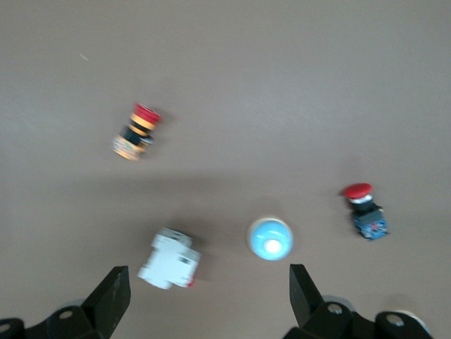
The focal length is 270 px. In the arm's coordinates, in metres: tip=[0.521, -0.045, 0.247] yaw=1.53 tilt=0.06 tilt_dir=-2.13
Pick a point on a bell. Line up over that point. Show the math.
Bell: at (270, 237)
Where the gripper would land: (227, 195)
Gap right in the picture ~ 0.062 m
Gap up in the picture ~ -0.055 m
Picture right, in the arm's axes = (cos(yaw), sin(yaw)) = (cos(1.53), sin(1.53)) = (0.041, 0.999)
Picture up, in the arm's axes = (-sin(yaw), cos(yaw)) = (-0.999, 0.041)
Move = gap right * picture right + gap up * picture up = 0.062 * (0.041, 0.999) + (-0.055) * (-0.999, 0.041) = (0.057, 0.060) m
Goal = tip + move = (0.521, -0.045) + (0.057, 0.060) = (0.578, 0.015) m
Length of the move = sqrt(0.057**2 + 0.060**2) = 0.083 m
Lined up to begin with (within 0.02 m)? 0.083 >= 0.02, so no
